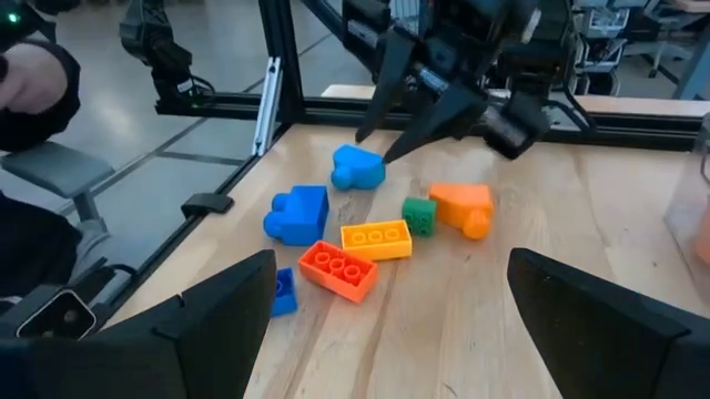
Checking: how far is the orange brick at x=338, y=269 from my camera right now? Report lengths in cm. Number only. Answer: 30.8
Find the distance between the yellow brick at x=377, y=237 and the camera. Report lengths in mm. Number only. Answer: 342
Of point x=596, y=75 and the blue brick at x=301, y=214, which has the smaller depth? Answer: blue brick at x=301, y=214
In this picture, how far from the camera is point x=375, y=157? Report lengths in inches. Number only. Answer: 17.2
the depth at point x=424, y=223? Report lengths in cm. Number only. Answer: 35.5
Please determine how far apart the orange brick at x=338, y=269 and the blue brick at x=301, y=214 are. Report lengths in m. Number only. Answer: 0.077
